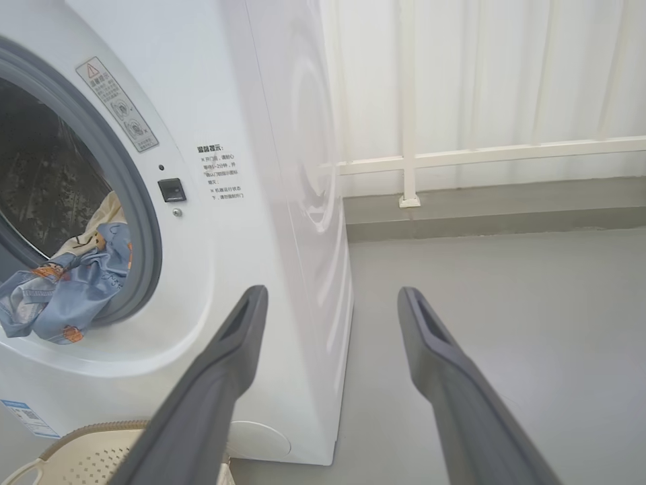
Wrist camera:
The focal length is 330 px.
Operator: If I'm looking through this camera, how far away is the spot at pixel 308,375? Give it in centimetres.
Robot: It's roughly 39.9 centimetres from the lens.
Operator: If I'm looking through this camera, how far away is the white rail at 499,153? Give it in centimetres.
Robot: It's roughly 115.1 centimetres from the lens.
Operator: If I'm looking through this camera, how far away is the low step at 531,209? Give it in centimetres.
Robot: It's roughly 108.8 centimetres from the lens.
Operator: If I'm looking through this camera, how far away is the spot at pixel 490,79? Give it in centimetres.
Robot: It's roughly 110.3 centimetres from the lens.
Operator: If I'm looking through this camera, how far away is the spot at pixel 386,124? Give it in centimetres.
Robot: It's roughly 120.0 centimetres from the lens.
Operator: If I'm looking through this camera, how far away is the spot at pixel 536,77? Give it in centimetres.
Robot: It's roughly 107.7 centimetres from the lens.
